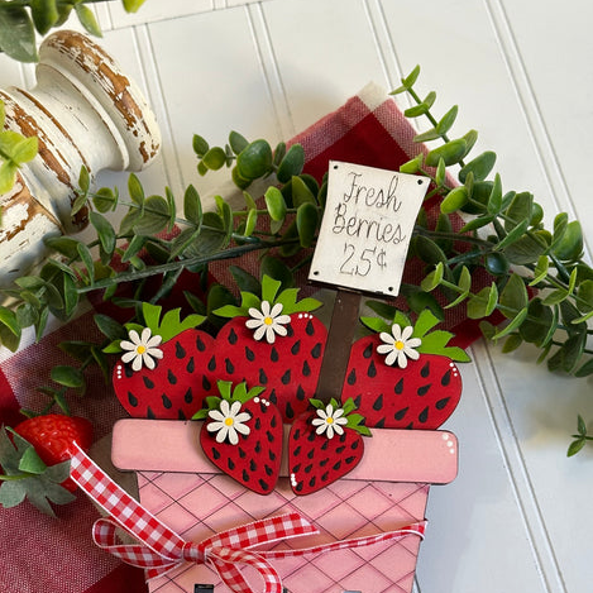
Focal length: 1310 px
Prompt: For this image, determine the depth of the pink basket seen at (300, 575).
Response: It's roughly 63.5 centimetres from the lens.

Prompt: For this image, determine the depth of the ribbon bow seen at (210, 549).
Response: It's roughly 62.3 centimetres from the lens.

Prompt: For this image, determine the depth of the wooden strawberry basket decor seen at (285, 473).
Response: It's roughly 63.4 centimetres from the lens.

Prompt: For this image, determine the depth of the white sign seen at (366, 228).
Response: It's roughly 62.2 centimetres from the lens.

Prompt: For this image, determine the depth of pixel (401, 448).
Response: It's roughly 62.6 centimetres from the lens.

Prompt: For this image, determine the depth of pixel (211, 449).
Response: It's roughly 62.8 centimetres from the lens.

